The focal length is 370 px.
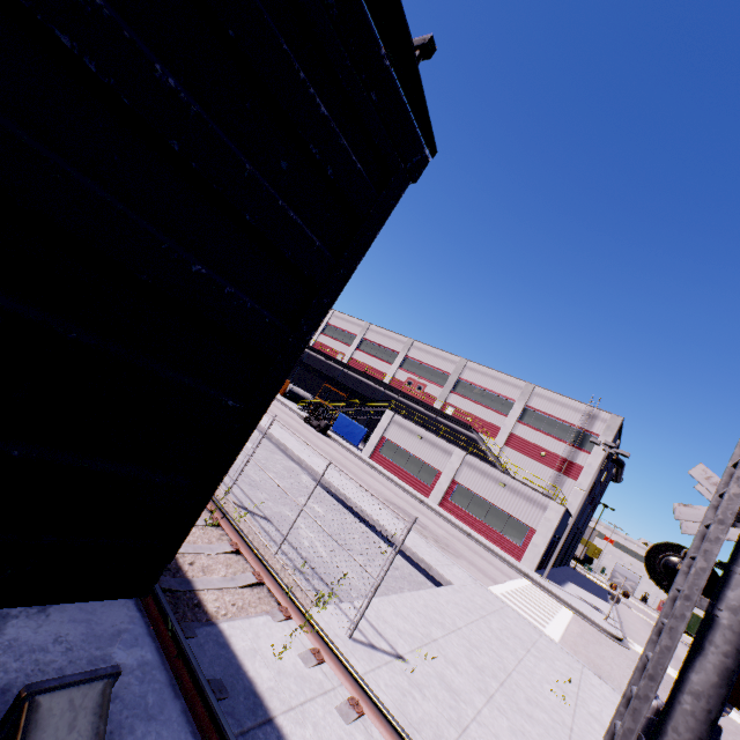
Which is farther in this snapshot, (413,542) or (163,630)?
(413,542)

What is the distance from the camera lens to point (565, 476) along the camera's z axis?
33.7m

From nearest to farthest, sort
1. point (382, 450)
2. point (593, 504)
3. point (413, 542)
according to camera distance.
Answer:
1. point (413, 542)
2. point (382, 450)
3. point (593, 504)

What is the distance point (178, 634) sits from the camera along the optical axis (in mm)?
3762

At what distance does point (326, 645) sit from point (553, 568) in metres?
40.1

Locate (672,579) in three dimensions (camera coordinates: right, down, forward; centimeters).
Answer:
(432, 300, 529)

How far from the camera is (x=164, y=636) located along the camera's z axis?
3.82 metres

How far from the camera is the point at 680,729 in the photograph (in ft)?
13.7

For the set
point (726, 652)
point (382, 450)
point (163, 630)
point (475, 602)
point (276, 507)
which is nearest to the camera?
point (163, 630)

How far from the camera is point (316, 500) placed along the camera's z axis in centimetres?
1370

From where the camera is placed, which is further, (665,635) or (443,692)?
(443,692)

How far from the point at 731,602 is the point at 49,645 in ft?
21.3

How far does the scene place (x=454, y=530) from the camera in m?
24.7

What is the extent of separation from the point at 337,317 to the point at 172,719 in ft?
186

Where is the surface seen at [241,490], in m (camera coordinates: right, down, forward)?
(-3.28, 3.08, 9.42)

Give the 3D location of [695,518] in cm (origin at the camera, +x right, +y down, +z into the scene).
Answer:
(471, 215, 536)

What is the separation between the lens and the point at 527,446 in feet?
119

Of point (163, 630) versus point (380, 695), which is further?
point (380, 695)

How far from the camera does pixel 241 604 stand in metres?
5.18

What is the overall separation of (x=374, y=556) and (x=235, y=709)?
27.5 ft

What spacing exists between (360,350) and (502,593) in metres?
39.2

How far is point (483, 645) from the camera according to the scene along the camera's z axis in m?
8.50

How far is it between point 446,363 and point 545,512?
21.3 metres
